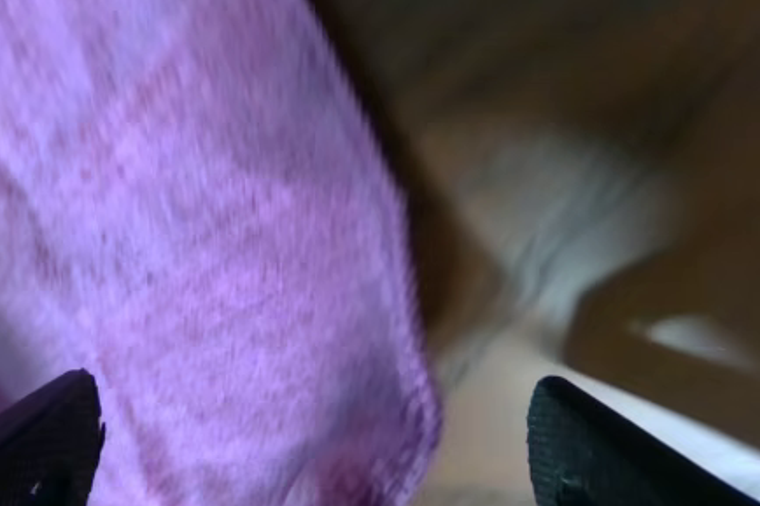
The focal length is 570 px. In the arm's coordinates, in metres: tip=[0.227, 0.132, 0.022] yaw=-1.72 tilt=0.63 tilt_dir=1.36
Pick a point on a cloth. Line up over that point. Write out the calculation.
Cloth: at (56, 109)
Spot straight below the gripper: (410, 320)
Offset right in the picture ≈ -0.113 m
Offset up in the picture ≈ 0.033 m
Picture right, in the arm's axes = (cos(yaw), sin(yaw)) = (cos(-1.72), sin(-1.72)) = (-0.149, -0.989)
Picture up, in the arm's axes = (-sin(yaw), cos(yaw)) = (0.989, -0.149)
Move = offset right * picture right + offset up * picture up = -0.113 * (-0.149, -0.989) + 0.033 * (0.989, -0.149) = (0.049, 0.107) m
Goal = tip + move = (0.227, 0.132) + (0.049, 0.107) = (0.276, 0.239) m
Distance to move = sqrt(0.049^2 + 0.107^2) = 0.118 m
Lined up before the move (within 0.02 m)? 0.118 >= 0.02, so no
